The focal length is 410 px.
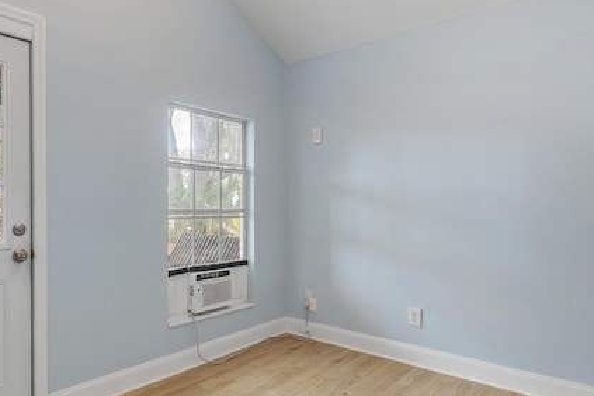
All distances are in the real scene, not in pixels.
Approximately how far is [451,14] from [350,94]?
2.83 ft

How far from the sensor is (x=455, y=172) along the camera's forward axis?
3.00 m

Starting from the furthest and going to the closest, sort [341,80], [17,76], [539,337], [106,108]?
[341,80]
[539,337]
[106,108]
[17,76]

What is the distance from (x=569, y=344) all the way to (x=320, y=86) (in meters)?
2.48

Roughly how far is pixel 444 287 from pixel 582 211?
0.91 meters

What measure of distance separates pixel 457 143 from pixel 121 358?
103 inches

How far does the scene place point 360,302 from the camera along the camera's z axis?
3.37 meters

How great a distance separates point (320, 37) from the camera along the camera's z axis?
11.2 ft

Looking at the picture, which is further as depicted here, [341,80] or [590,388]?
[341,80]

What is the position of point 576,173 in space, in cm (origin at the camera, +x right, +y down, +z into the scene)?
(159, -14, 264)

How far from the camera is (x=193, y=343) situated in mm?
2837

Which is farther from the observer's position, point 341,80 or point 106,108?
point 341,80

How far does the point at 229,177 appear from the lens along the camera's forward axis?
338 cm

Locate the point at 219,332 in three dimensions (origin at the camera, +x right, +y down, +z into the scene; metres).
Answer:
(-0.60, 1.02, 3.06)

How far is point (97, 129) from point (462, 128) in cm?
237

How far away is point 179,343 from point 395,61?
103 inches

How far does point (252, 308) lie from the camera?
3384 mm

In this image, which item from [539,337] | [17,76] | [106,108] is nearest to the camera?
[17,76]

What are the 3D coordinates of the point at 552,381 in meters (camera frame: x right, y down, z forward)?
(1.49, 1.09, 2.68)

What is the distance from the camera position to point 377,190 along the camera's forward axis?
3.31 metres

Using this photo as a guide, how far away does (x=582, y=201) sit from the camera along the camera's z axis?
2.63 m

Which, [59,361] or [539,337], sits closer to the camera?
[59,361]

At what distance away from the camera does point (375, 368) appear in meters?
3.01
